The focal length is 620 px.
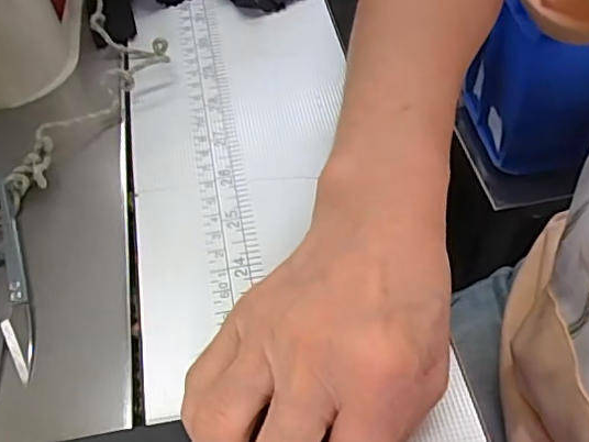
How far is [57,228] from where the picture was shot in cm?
30.2

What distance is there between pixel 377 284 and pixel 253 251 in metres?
0.083

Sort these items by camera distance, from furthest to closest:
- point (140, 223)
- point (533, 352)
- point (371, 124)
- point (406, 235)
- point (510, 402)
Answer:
point (510, 402) > point (533, 352) > point (140, 223) > point (371, 124) > point (406, 235)

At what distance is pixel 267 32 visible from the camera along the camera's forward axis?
0.357 m

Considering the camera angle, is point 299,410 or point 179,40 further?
point 179,40

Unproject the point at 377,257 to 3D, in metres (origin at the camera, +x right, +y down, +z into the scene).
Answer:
(0.028, 0.012, 0.211)

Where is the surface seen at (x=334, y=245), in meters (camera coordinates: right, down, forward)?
(0.014, 0.009, 0.219)

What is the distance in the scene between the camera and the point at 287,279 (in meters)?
0.216

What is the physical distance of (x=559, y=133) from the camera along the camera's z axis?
22.70 inches

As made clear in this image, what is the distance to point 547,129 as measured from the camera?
1.886ft

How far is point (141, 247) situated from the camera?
27.5 centimetres

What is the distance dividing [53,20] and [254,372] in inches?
9.76

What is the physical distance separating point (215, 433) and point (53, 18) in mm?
259

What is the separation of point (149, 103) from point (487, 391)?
0.900ft

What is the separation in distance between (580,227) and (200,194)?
0.177 meters

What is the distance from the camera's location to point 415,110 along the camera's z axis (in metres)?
0.251

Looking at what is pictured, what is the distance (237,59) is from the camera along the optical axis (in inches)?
13.58

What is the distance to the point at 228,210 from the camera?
283 millimetres

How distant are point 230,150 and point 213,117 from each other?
25mm

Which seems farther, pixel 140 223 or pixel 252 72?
pixel 252 72

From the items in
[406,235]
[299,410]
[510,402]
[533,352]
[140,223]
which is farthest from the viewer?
[510,402]

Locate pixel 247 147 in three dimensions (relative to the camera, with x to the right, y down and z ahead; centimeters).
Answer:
(-2.3, -3.6, 30.4)

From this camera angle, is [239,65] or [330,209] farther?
[239,65]
